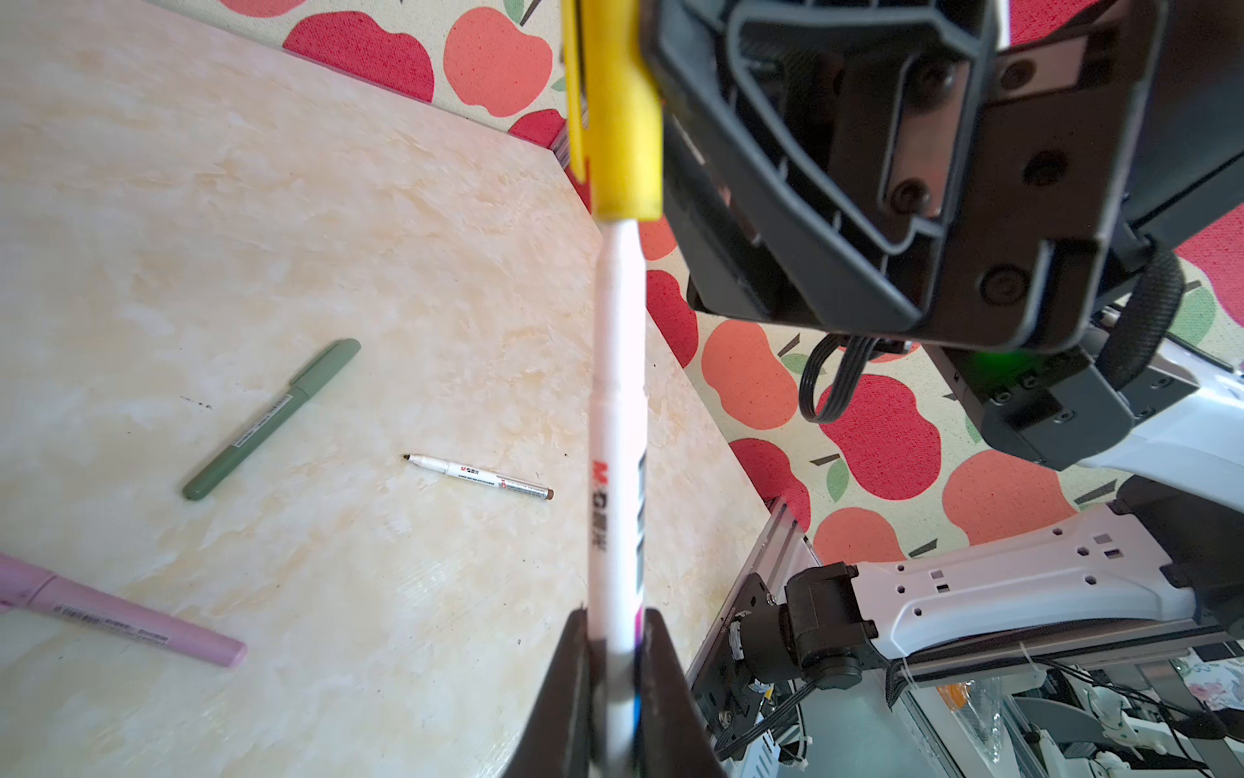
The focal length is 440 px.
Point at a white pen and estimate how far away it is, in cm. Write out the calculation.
Position in the image: (451, 468)
Edges: (403, 456), (553, 494)
Size in pixels = √((553 − 403)² + (494 − 456)²) = 155 px
Physical size ≈ 13.0 cm
Depth = focal length × physical size ÷ size in pixels = 440 × 13.0 ÷ 155 = 36.9 cm
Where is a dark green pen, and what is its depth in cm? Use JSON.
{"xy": [308, 382], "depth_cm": 29.8}
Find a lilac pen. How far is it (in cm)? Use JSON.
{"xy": [144, 625], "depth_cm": 19.7}
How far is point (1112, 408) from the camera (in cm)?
16.9
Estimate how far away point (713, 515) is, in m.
0.575
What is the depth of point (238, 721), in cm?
20.8
